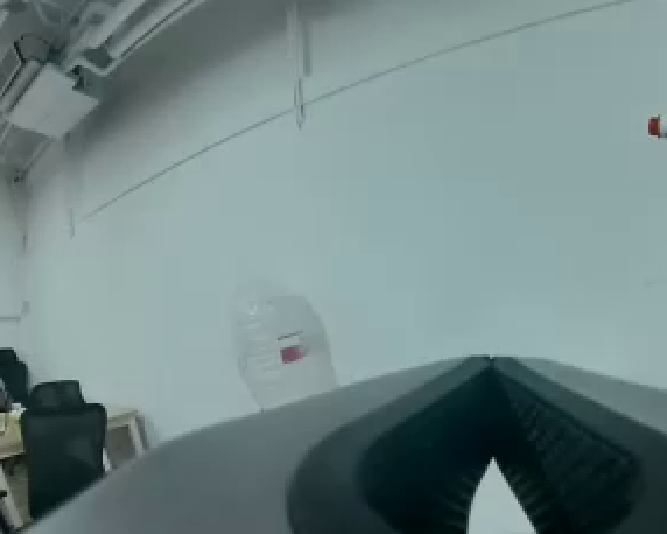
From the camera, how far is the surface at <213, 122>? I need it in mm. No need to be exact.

~1932 mm

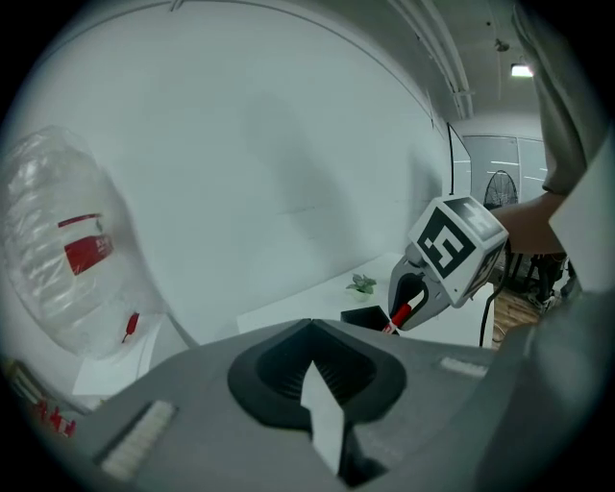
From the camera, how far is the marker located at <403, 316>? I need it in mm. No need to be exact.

~193 mm

